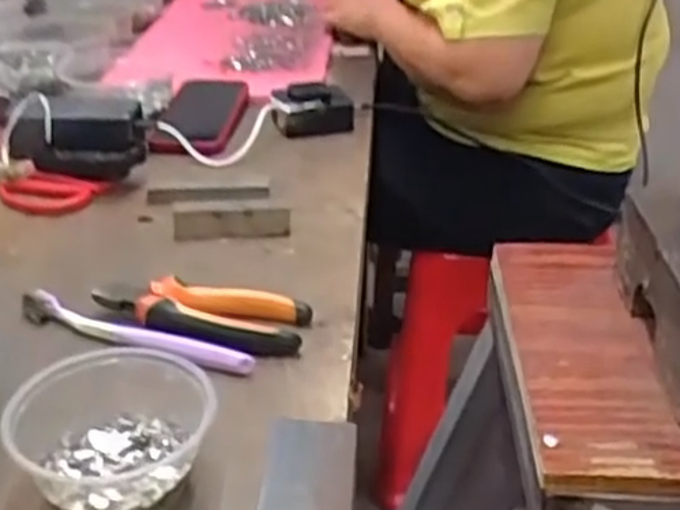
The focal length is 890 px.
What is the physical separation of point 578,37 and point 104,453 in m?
0.809

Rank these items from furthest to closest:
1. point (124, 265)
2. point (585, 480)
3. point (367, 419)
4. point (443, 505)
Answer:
point (367, 419) > point (443, 505) > point (124, 265) > point (585, 480)

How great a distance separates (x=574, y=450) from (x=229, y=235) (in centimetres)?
32.0

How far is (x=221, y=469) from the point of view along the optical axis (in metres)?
0.481

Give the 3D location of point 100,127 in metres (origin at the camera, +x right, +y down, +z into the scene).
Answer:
(-0.236, -0.125, 0.861)

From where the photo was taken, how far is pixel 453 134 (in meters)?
1.138

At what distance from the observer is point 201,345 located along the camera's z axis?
563 mm

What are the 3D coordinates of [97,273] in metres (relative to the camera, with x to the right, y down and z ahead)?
(-0.195, 0.015, 0.705)

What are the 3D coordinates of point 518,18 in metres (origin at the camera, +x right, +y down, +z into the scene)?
(0.202, -0.268, 1.013)

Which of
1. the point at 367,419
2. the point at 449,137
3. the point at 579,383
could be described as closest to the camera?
the point at 579,383

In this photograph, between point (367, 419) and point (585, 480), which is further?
point (367, 419)

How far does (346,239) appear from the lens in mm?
726

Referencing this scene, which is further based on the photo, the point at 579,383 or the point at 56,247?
the point at 56,247

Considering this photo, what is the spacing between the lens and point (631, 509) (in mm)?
552

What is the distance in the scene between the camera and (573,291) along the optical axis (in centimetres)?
73.9

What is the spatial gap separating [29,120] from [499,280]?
1.535 feet

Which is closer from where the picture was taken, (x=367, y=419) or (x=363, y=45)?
(x=363, y=45)

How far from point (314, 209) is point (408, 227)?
1.756ft

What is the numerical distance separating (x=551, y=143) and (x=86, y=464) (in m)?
0.822

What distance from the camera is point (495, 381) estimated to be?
2.743ft

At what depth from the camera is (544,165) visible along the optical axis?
1166 mm

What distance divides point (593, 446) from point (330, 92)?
1.641 ft

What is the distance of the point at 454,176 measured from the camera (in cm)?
119.5
